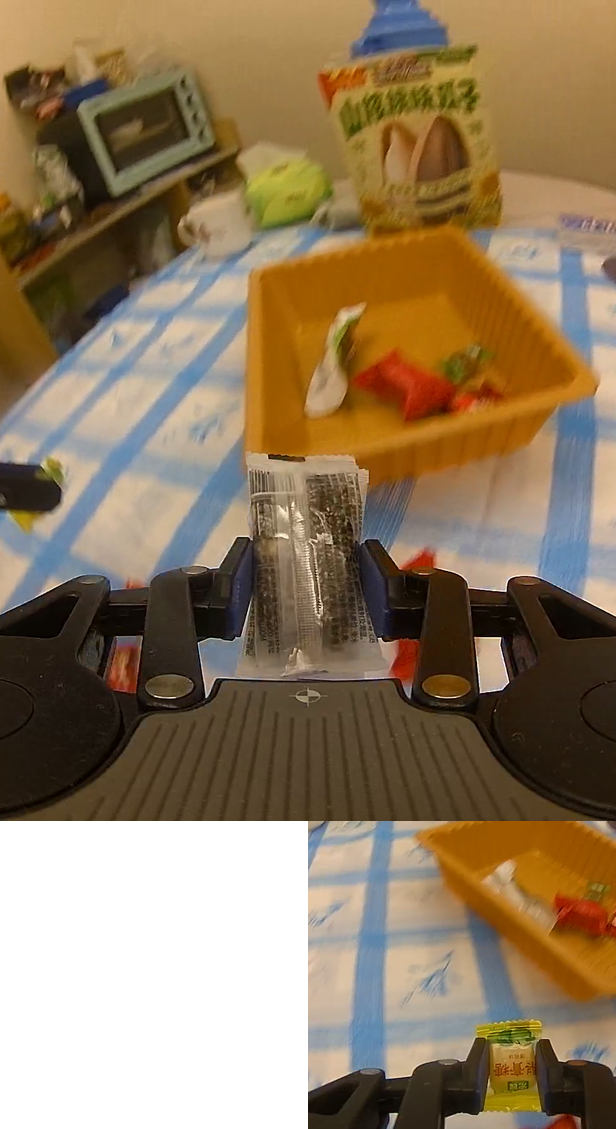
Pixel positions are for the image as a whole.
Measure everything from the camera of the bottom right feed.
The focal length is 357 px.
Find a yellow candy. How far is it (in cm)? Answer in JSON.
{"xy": [511, 1068], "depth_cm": 13.9}
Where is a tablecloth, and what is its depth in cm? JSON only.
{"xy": [333, 945], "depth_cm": 33.1}
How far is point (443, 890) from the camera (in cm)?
41.1
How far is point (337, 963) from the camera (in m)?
0.316
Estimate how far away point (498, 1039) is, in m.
0.147
